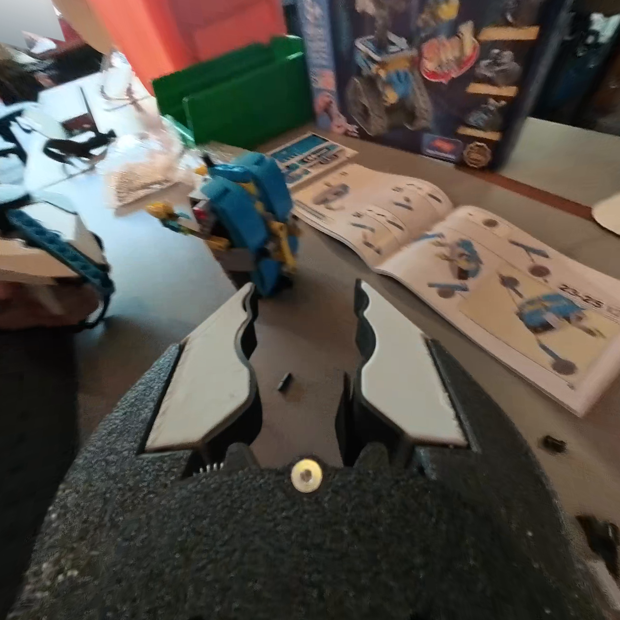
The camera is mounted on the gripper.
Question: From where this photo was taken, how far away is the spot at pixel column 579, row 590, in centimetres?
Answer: 4.1 centimetres or so.

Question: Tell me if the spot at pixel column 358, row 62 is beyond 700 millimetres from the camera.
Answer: No.

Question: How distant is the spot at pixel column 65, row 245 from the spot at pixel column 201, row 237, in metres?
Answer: Around 0.082 metres, point to point.

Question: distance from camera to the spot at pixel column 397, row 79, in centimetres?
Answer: Close to 33.2 centimetres.

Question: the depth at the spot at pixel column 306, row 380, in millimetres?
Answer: About 211 millimetres from the camera.

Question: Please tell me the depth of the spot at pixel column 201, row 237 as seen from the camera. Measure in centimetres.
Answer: 20.8 centimetres.

